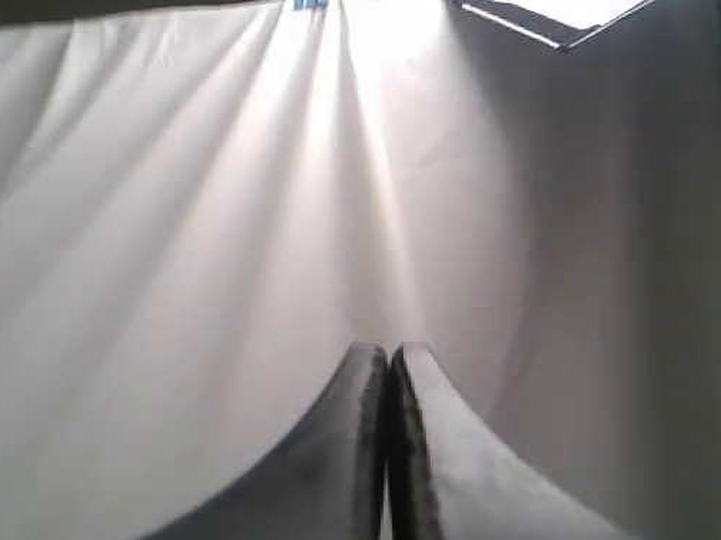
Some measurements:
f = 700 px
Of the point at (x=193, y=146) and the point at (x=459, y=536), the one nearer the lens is the point at (x=459, y=536).
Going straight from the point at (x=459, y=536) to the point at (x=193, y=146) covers 788mm.
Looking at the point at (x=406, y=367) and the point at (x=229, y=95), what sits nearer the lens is the point at (x=406, y=367).
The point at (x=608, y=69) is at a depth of 805mm.
